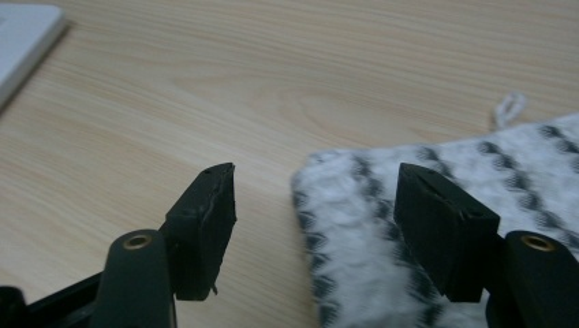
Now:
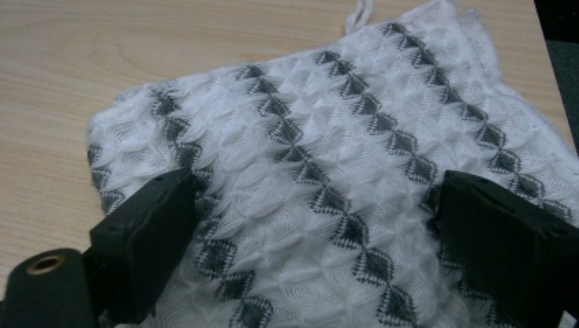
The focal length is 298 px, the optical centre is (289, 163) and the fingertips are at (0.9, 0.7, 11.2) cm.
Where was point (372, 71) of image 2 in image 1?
[536, 170]
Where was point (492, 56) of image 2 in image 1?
out of view
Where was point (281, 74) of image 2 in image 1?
[453, 159]
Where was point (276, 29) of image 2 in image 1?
[435, 108]
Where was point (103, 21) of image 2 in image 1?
[285, 80]
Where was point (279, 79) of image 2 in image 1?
[452, 164]
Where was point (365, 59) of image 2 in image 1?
[527, 157]
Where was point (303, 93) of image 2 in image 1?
[475, 180]
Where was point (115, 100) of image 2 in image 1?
[312, 157]
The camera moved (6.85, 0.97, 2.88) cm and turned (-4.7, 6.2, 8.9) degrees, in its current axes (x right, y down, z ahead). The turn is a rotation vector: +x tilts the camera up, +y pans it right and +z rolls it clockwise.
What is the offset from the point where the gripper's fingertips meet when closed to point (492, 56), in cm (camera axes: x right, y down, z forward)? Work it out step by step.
Match in image 1: out of view, so can't triangulate
Depth ≈ 12.9 cm
Right of the camera = (x - centre x) × depth / focal length = (492 - 289) × 12.9 / 298 = 8.8 cm
Down from the camera = (y - centre y) × depth / focal length = (56 - 163) × 12.9 / 298 = -4.6 cm
From the fingertips = (right, down, depth) - fingertips = (8.8, -4.6, 12.9) - (0.9, 0.7, 11.2) = (7.9, -5.3, 1.7) cm
Is that point where the fingertips would close? no
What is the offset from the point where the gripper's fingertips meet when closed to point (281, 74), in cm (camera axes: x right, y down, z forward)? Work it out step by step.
Match in image 1: (453, 159)
Lens distortion: small
Corrected for the turn = (453, 159) rotated by (4.7, -6.2, -8.9) degrees = (410, 114)
Disparity in x = 410 - 281 = 129 px
Pixels from centre = 410 - 289 = 121 px
Depth = (focal length × move right - pixels from centre × move ahead) / disparity = (298 × 6.85 - 121 × 2.88) / 129 = (2041.3 - 348.48) / 129 = 1692.82 / 129 = 13.1 cm
Right of the camera = (x - centre x) × depth / focal length = (281 - 289) × 13.1 / 298 = -0.4 cm
Down from the camera = (y - centre y) × depth / focal length = (74 - 163) × 13.1 / 298 = -3.9 cm
From the fingertips = (right, down, depth) - fingertips = (-0.4, -3.9, 13.1) - (0.9, 0.7, 11.2) = (-1.3, -4.6, 1.9) cm
Is that point where the fingertips would close? no
